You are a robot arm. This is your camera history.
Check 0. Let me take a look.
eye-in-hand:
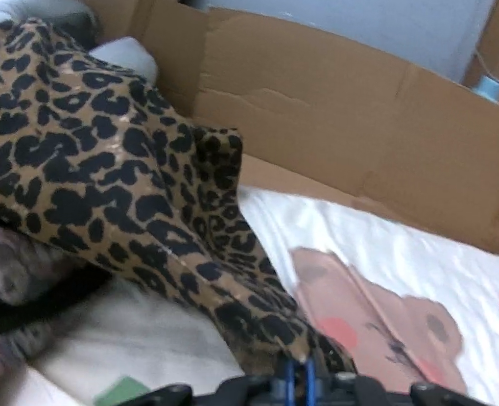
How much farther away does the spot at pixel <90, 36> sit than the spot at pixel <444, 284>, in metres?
0.095
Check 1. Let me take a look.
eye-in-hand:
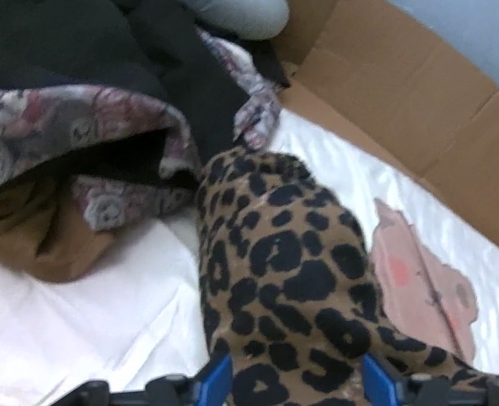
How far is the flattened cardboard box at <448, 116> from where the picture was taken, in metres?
0.494
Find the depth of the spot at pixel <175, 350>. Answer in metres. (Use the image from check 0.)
0.257
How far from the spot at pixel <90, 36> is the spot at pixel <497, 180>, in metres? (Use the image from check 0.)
0.601
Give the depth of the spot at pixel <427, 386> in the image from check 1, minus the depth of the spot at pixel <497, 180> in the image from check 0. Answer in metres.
-0.334
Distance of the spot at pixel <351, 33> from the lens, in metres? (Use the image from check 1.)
0.516
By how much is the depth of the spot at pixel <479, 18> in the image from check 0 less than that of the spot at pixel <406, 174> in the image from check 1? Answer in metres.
0.186
